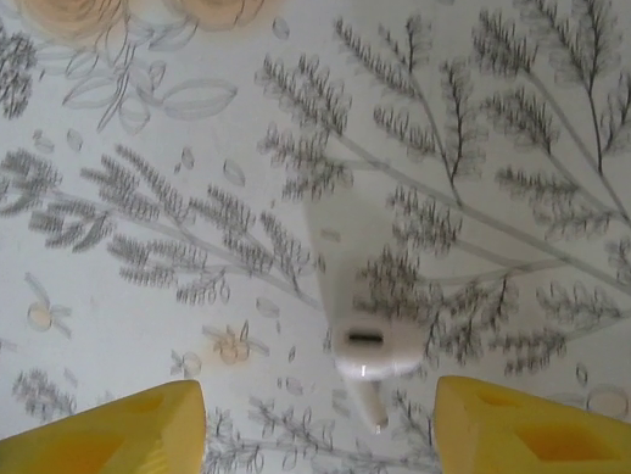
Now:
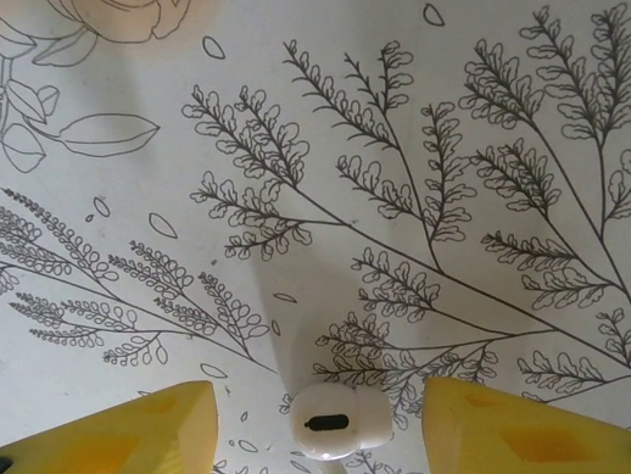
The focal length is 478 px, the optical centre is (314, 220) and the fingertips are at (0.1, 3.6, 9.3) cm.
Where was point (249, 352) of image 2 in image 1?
[298, 288]
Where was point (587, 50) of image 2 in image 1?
[569, 12]
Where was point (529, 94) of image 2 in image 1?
[525, 50]
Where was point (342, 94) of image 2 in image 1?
[377, 58]
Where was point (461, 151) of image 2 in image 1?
[473, 100]
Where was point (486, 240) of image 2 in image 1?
[499, 177]
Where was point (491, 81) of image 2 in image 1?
[493, 41]
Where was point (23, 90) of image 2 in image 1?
[139, 70]
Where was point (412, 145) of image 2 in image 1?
[433, 97]
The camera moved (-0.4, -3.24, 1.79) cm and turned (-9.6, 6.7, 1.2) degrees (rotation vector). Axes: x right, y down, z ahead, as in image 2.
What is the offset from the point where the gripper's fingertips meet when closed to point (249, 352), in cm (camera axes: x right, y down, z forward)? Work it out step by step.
In image 1: (298, 288)
Lens distortion: small
Without the rotation = (298, 288) rotated by (9.6, -6.7, -1.2) degrees = (242, 209)
Disparity in y = 209 − 352 = -143 px
Pixels from centre = 209 − 220 = -11 px
Depth = (focal length × move down − pixels from centre × move ahead) ÷ disparity = (478 × (-3.24) − (-11) × 1.79) ÷ (-143) = (-1548.72 − (-19.69)) ÷ (-143) = -1529.03 ÷ (-143) = 10.7 cm
Right of the camera = (x − centre x) × depth ÷ focal length = (249 − 314) × 10.7 ÷ 478 = -1.5 cm
Down from the camera = (y − centre y) × depth ÷ focal length = (352 − 220) × 10.7 ÷ 478 = 3.0 cm
From the fingertips = (right, down, depth) − fingertips = (-1.5, 3.0, 10.7) − (0.1, 3.6, 9.3) = (-1.6, -0.6, 1.4) cm
Between the fingers? no
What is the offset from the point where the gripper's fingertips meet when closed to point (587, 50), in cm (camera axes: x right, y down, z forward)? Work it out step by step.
In image 1: (569, 12)
Lens distortion: small
Without the rotation = (569, 12) rotated by (9.6, -6.7, -1.2) degrees = (515, -82)
Disparity in y = -82 − 50 = -132 px
Pixels from centre = -82 − 220 = -302 px
Depth = (focal length × move down − pixels from centre × move ahead) ÷ disparity = (478 × (-3.24) − (-302) × 1.79) ÷ (-132) = (-1548.72 − (-540.58)) ÷ (-132) = -1008.14 ÷ (-132) = 7.6 cm
Right of the camera = (x − centre x) × depth ÷ focal length = (587 − 314) × 7.6 ÷ 478 = 4.3 cm
Down from the camera = (y − centre y) × depth ÷ focal length = (50 − 220) × 7.6 ÷ 478 = -2.7 cm
From the fingertips = (right, down, depth) − fingertips = (4.3, -2.7, 7.6) − (0.1, 3.6, 9.3) = (4.2, -6.3, -1.7) cm
Between the fingers? no
